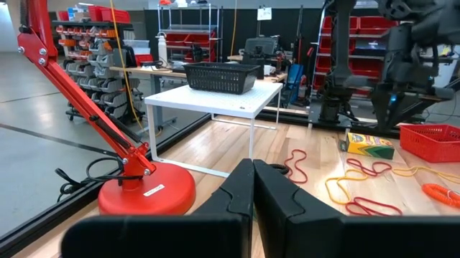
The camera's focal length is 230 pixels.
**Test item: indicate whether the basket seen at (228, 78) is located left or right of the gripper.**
Looks like left.

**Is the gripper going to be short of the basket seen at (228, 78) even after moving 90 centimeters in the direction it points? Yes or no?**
No

